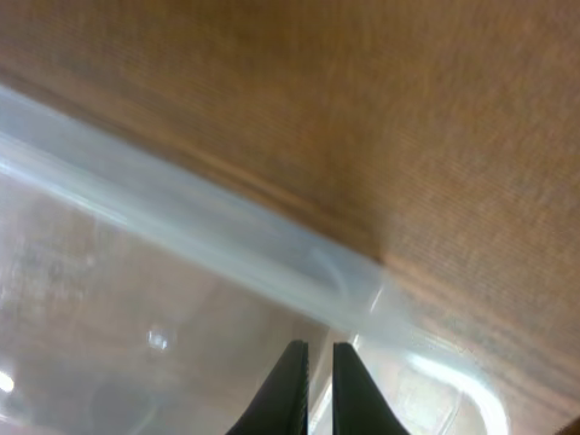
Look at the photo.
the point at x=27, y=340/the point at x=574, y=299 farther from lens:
the point at x=27, y=340
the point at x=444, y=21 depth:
158 millimeters
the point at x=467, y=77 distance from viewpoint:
162 millimeters
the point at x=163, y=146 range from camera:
178 millimeters
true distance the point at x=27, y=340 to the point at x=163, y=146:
121 millimeters
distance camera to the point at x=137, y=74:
173 millimeters
